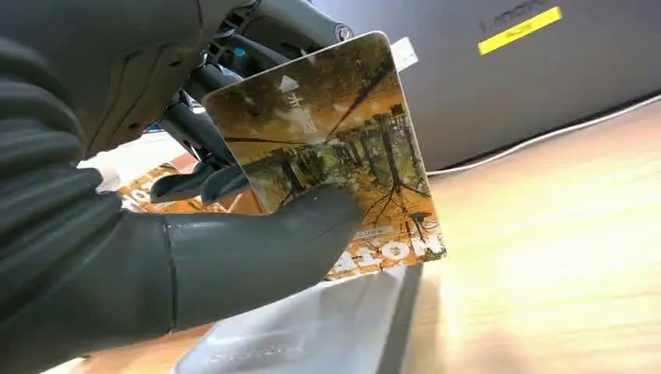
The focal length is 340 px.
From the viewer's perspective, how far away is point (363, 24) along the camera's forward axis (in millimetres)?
348

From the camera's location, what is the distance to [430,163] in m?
0.383

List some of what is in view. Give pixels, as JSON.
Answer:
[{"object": "card", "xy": [336, 156]}]
